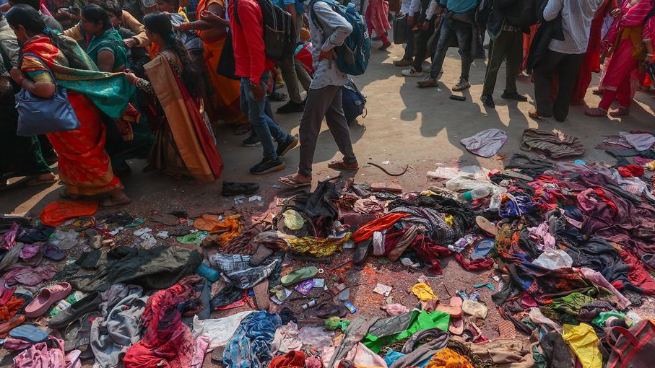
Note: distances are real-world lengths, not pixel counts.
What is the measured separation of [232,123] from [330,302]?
3353mm

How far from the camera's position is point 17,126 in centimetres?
410

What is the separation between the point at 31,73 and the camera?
3586 mm

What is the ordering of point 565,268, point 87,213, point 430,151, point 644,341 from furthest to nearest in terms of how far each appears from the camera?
point 430,151
point 87,213
point 565,268
point 644,341

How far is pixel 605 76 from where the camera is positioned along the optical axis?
5.66 meters

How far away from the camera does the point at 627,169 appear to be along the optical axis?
177 inches

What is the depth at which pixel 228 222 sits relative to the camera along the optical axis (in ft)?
13.1

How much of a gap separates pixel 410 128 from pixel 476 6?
2017mm

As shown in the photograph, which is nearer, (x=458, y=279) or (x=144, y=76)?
(x=458, y=279)

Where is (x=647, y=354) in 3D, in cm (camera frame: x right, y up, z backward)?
(189, -101, -253)

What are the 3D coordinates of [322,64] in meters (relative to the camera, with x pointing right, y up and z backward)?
(-0.04, 1.09, -3.92)

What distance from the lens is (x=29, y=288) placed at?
3459 millimetres

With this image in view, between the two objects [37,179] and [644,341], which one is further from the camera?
[37,179]

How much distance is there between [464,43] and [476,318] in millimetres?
4437

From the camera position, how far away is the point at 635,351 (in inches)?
100.0

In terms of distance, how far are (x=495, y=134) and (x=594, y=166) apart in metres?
1.15

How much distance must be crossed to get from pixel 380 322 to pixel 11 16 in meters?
3.68

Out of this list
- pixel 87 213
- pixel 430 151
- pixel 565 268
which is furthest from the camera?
pixel 430 151

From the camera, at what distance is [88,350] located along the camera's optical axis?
2.95 meters

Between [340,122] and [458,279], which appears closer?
[458,279]

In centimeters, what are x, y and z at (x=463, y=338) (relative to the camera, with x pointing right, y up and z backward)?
(90, -101, -286)

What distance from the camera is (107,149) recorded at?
4623 mm

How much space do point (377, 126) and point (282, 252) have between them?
269 centimetres
